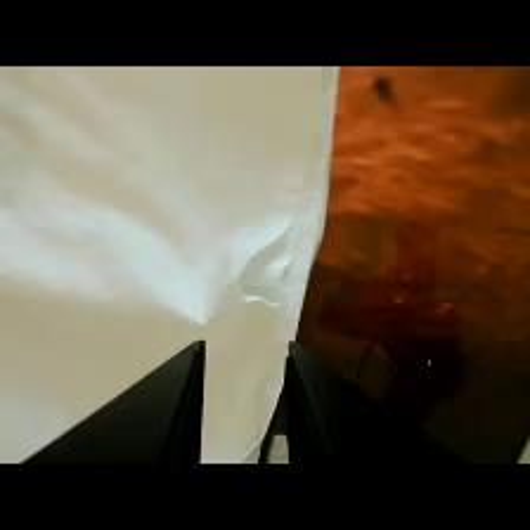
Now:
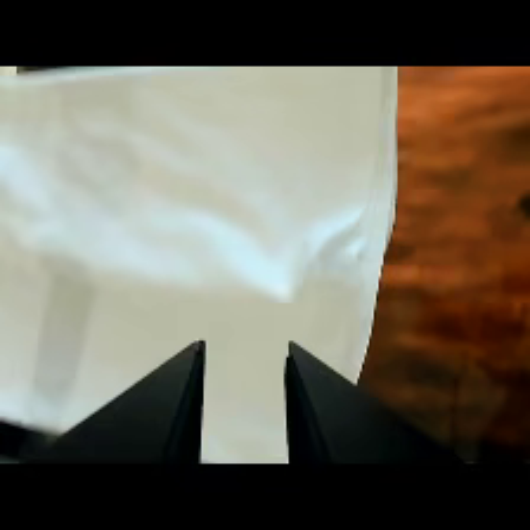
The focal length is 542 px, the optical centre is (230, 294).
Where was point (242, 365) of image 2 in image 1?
hidden
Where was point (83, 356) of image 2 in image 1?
out of view
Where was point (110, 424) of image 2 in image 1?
on the gripper
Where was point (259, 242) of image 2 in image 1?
[174, 257]
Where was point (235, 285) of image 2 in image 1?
[148, 302]
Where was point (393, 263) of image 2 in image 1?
[317, 286]
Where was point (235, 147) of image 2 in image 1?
[148, 150]
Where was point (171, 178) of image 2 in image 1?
[75, 180]
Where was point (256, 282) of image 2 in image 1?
[171, 301]
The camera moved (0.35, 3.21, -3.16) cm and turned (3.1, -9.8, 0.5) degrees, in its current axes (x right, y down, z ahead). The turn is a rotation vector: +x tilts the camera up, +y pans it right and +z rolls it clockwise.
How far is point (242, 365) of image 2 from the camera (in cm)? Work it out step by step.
Match in image 1: hidden, so can't triangulate
Depth ≈ 39.7 cm
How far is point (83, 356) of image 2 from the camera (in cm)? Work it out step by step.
Match in image 1: out of view, so can't triangulate
Depth ≈ 45.0 cm
